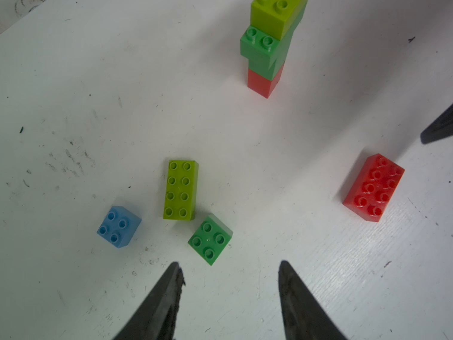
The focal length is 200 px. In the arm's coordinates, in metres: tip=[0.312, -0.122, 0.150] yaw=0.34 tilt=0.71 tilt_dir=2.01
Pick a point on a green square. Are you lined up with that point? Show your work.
Green square: pixel (183, 170)
Going straight down, the gripper lands at: (242, 235)
Gap right in the image ≈ -0.066 m
Gap up in the image ≈ 0.067 m
Image right, in the arm's axes = (cos(yaw), sin(yaw)) = (cos(0.34), sin(0.34)) = (0.943, 0.333)
Image up, in the arm's axes = (-sin(yaw), cos(yaw)) = (-0.333, 0.943)
Move = gap right · image right + gap up · image up = -0.066 · (0.943, 0.333) + 0.067 · (-0.333, 0.943) = (-0.085, 0.041) m
New position = tip + move = (0.312, -0.122) + (-0.085, 0.041) = (0.227, -0.081) m
Distance to move = √((-0.085)² + 0.041²) = 0.094 m
Lined up (within 0.02 m)? 0.094 ≥ 0.02, so no
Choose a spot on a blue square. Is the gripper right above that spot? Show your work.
Blue square: pixel (119, 225)
Going straight down, the gripper lands at: (242, 235)
Gap right in the image ≈ -0.134 m
Gap up in the image ≈ 0.010 m
Image right, in the arm's axes = (cos(yaw), sin(yaw)) = (cos(0.34), sin(0.34)) = (0.943, 0.333)
Image up, in the arm's axes = (-sin(yaw), cos(yaw)) = (-0.333, 0.943)
Move = gap right · image right + gap up · image up = -0.134 · (0.943, 0.333) + 0.010 · (-0.333, 0.943) = (-0.130, -0.035) m
New position = tip + move = (0.312, -0.122) + (-0.130, -0.035) = (0.182, -0.157) m
Distance to move = √((-0.130)² + (-0.035)²) = 0.135 m
Lined up (within 0.02 m)? 0.135 ≥ 0.02, so no
